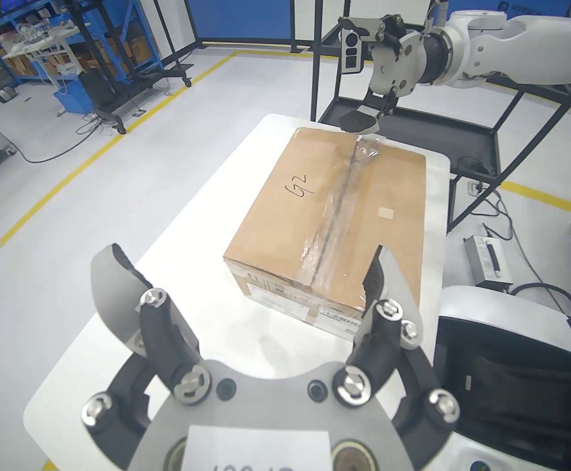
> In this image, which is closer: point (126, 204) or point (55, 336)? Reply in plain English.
Of the two, point (126, 204) and point (55, 336), the one nearest the camera is point (55, 336).
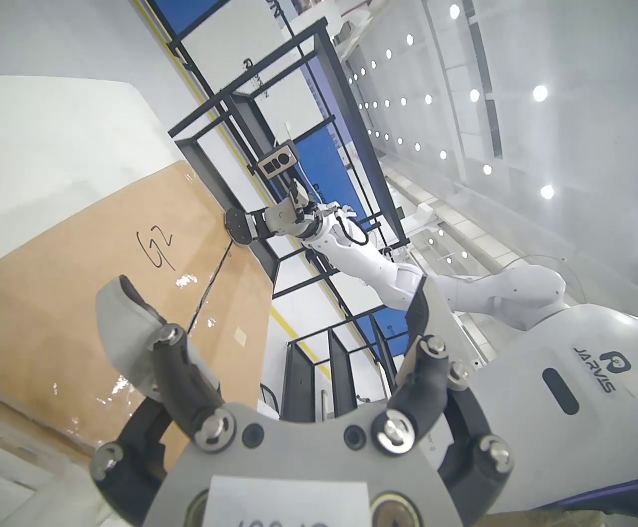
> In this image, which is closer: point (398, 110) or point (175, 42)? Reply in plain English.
Of the two, point (398, 110) and point (175, 42), the one nearest the camera is point (175, 42).
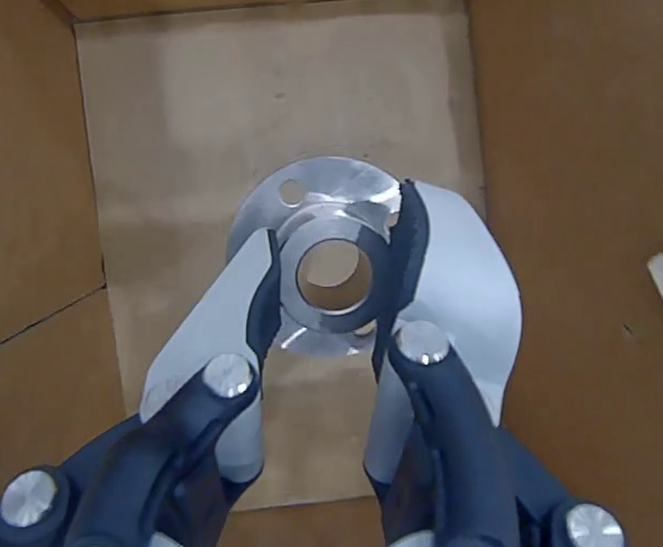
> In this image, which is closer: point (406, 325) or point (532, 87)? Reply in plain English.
Of the two, point (406, 325) and point (532, 87), the one nearest the camera is point (406, 325).
